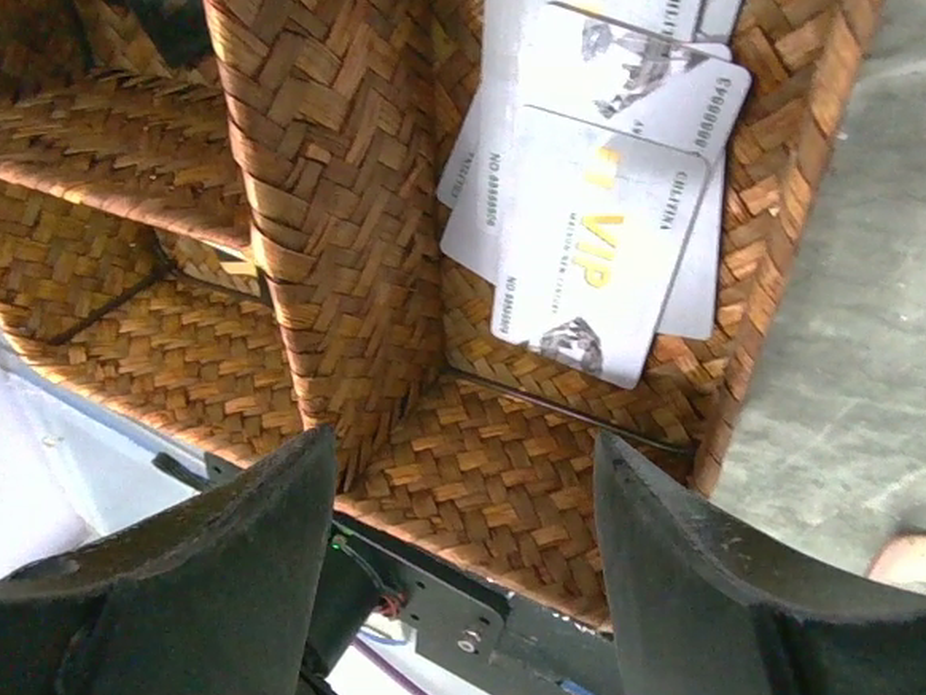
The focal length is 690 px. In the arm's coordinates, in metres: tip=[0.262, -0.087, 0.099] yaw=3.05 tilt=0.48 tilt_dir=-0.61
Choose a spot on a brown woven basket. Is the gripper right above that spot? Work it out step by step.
Brown woven basket: pixel (107, 159)
Where the gripper would land: (587, 268)
Error right in the picture ≈ -0.136 m
Error up in the picture ≈ 0.029 m
Picture right, in the arm's axes = (cos(yaw), sin(yaw)) = (cos(3.05), sin(3.05)) = (-0.996, 0.091)
Picture up, in the arm's axes = (-sin(yaw), cos(yaw)) = (-0.091, -0.996)
Move = error right · picture right + error up · picture up = -0.136 · (-0.996, 0.091) + 0.029 · (-0.091, -0.996) = (0.133, -0.041) m
Goal = tip + move = (0.262, -0.087) + (0.133, -0.041) = (0.395, -0.128) m
Length of the move = √(0.133² + (-0.041)²) = 0.139 m
Lined up (within 0.02 m)? 0.139 ≥ 0.02, so no
